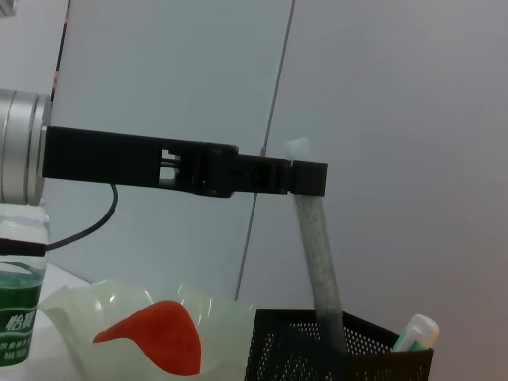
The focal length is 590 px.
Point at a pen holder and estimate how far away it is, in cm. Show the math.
Location: (289, 362)
Edge pixels: (250, 353), (432, 353)
Apparent span = 432 − 250 = 182 px
True span ≈ 9.8 cm
Depth = focal length × true span ÷ apparent span = 590 × 9.8 ÷ 182 = 31.8 cm
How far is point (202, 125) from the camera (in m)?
0.674
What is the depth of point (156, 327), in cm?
45.0
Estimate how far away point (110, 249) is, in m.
0.761
